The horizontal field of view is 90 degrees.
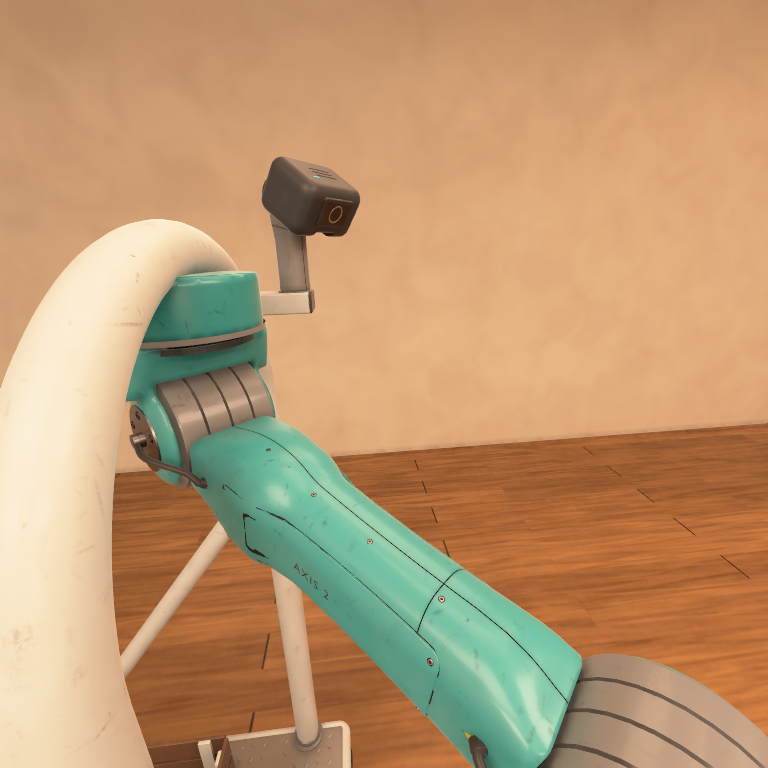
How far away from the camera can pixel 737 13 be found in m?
2.227

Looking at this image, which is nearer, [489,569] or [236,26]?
[489,569]

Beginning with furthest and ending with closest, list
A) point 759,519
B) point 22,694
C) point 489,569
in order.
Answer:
point 759,519
point 489,569
point 22,694

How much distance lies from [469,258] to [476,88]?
93.7cm

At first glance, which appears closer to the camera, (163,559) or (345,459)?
(163,559)

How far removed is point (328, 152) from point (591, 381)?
241.4 cm

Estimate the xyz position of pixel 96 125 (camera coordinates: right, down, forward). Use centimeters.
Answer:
(-157.1, -141.3, 208.5)

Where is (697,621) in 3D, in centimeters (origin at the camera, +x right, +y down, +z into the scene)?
(125.5, 95.1, 152.8)

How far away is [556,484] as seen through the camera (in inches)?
96.29

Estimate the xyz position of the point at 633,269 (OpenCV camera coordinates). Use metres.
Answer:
(1.733, -0.795, 2.650)

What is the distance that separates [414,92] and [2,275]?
2650 millimetres

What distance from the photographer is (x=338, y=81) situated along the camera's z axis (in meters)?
2.134

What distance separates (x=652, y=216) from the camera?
2.548 metres

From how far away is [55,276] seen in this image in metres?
2.298

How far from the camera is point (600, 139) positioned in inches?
93.13

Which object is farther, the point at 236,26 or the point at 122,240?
the point at 236,26

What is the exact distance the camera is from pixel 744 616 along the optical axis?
1.542 metres

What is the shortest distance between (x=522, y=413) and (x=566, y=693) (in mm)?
2881

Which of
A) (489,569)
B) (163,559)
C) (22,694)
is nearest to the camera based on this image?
(22,694)

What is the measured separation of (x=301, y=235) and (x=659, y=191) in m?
2.975

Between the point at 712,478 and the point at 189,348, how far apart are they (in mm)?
3183

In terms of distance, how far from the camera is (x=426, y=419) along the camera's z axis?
2.853 metres

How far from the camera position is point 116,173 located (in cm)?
216.4
